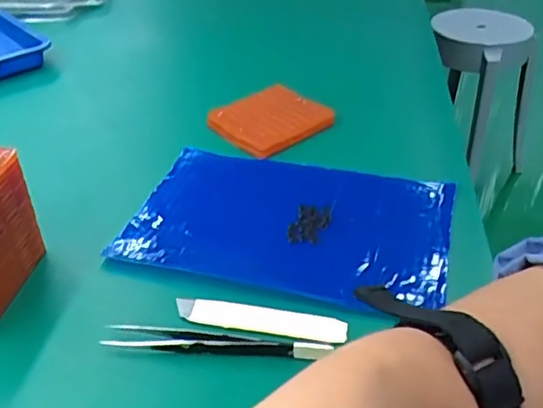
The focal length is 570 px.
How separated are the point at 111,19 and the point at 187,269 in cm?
51.8

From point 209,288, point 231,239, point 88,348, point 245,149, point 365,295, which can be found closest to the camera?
point 365,295

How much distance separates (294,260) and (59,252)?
6.51 inches

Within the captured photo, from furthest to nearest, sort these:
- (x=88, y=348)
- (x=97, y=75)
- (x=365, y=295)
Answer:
(x=97, y=75), (x=88, y=348), (x=365, y=295)

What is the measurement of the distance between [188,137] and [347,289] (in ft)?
0.73

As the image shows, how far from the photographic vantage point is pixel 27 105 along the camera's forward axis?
23.22 inches

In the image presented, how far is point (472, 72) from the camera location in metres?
1.42

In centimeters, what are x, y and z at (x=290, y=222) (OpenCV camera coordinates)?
(1.4, 1.3, 41.5)

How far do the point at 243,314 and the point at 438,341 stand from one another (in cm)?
14.8

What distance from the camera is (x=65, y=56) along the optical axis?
2.203 feet

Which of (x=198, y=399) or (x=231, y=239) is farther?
(x=231, y=239)

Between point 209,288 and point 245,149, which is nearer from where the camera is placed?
point 209,288

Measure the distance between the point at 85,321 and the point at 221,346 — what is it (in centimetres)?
8.8

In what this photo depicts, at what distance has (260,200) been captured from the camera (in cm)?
43.1

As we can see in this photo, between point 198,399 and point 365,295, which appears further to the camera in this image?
point 198,399

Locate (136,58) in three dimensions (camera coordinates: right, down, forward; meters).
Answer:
(-0.151, -0.162, 0.641)

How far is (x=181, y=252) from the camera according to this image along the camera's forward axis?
383 millimetres

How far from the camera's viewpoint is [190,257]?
1.239 feet

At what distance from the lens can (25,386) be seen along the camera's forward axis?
30.5 cm

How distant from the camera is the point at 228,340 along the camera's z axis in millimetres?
317

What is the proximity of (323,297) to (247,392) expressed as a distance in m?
0.08

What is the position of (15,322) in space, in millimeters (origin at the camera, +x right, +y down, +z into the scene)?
(-155, 71, 347)

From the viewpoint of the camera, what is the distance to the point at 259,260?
0.38 metres
